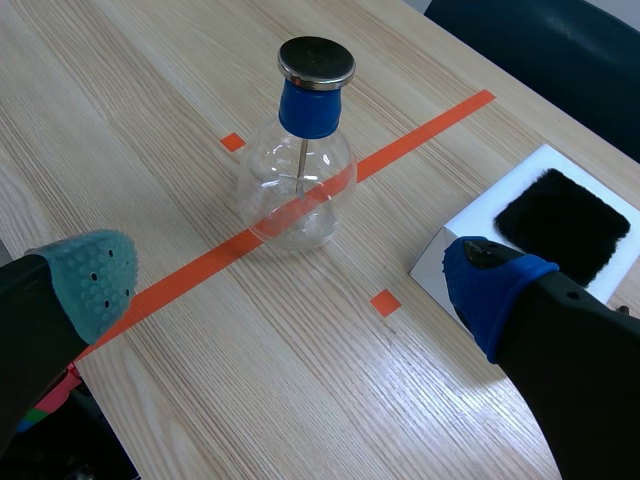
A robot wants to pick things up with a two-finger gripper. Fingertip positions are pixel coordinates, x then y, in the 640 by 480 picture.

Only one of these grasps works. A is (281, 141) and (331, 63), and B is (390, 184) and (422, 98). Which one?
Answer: A

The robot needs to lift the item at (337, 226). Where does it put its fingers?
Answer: [[262, 79], [360, 120]]

